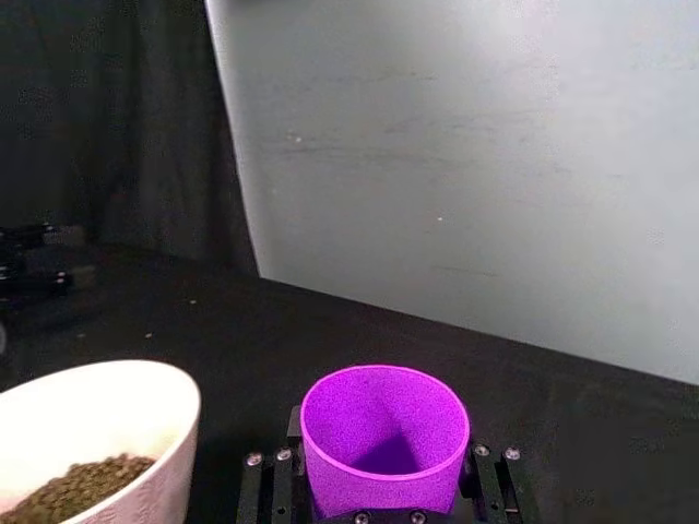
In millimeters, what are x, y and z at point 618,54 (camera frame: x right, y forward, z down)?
(352, 556, -273)

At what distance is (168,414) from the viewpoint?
257 mm

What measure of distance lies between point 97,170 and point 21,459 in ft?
2.467

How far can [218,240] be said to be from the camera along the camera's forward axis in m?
0.979

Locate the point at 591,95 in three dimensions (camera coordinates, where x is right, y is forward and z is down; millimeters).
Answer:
(333, 586, -230)

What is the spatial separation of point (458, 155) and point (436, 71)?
14.0 cm

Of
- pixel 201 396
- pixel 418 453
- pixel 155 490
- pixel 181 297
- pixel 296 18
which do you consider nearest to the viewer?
pixel 418 453

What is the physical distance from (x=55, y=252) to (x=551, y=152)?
893 mm

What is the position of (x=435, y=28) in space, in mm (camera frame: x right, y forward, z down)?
(138, 680, -373)

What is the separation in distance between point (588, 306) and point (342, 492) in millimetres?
666

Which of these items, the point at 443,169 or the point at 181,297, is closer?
the point at 181,297

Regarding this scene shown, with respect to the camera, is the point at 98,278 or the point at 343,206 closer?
the point at 98,278

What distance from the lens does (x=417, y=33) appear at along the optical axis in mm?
698

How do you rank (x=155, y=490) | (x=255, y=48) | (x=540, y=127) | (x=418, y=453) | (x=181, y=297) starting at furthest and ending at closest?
(x=255, y=48), (x=540, y=127), (x=181, y=297), (x=155, y=490), (x=418, y=453)

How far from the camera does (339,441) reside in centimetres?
16.1

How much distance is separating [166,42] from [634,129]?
2.837ft

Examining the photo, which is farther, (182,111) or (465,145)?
(182,111)

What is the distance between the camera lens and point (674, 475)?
270mm

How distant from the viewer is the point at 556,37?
0.590 meters

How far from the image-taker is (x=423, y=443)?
15.8cm

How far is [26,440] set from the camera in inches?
9.65

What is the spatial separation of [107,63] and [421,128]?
0.616 meters

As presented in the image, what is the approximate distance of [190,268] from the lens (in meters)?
0.686
